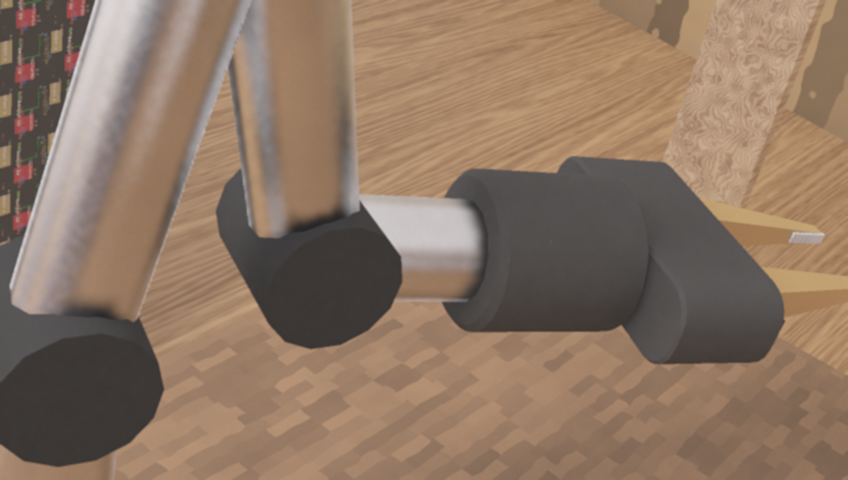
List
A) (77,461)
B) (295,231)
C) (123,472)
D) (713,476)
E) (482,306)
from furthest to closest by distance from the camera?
1. (713,476)
2. (123,472)
3. (482,306)
4. (295,231)
5. (77,461)

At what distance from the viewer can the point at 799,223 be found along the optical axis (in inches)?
23.83

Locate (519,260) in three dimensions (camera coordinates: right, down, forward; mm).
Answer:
(38, 8, 477)

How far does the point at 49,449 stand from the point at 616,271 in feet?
0.767

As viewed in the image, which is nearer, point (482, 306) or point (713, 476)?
point (482, 306)

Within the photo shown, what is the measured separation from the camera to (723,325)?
1.620ft

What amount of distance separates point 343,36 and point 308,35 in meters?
0.016

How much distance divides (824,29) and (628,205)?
2.906m

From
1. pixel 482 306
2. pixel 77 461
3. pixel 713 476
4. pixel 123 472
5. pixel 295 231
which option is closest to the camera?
pixel 77 461

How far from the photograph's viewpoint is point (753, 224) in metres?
0.584

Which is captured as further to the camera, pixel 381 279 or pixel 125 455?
pixel 125 455

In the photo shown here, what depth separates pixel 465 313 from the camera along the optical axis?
0.504 meters

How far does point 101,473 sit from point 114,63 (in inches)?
6.35

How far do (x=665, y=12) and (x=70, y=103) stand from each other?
3365mm

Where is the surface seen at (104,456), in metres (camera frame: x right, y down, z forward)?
(-0.115, 0.078, 0.431)

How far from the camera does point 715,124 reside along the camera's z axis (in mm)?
2032

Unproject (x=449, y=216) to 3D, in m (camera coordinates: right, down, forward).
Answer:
(0.010, -0.009, 0.484)

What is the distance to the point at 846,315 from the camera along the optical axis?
8.010 ft

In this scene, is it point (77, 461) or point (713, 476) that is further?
point (713, 476)

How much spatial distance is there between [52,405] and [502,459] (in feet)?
1.076

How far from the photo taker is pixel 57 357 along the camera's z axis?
0.381 meters

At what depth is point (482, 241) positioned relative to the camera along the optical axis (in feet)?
1.594

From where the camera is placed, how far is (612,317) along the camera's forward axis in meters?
0.511
